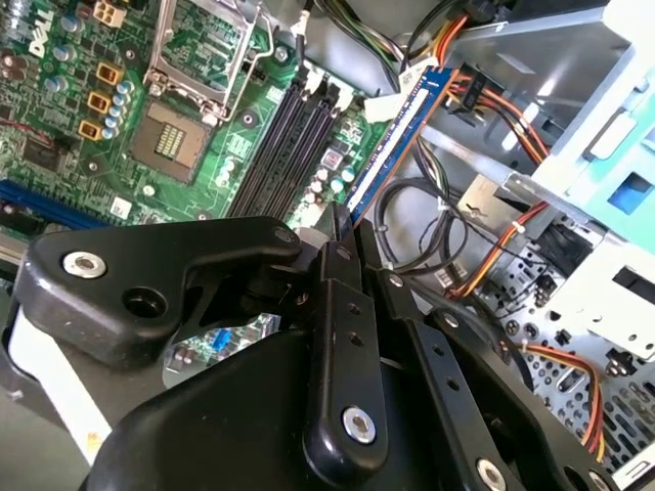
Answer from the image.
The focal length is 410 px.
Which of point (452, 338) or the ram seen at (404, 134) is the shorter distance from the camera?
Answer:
point (452, 338)
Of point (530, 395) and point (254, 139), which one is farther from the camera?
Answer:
point (254, 139)
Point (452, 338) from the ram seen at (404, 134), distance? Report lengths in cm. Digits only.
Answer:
8.8
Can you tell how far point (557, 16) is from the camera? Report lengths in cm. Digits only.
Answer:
13.5
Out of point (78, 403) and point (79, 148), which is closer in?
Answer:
point (78, 403)
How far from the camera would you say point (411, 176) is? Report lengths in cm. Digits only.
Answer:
28.7
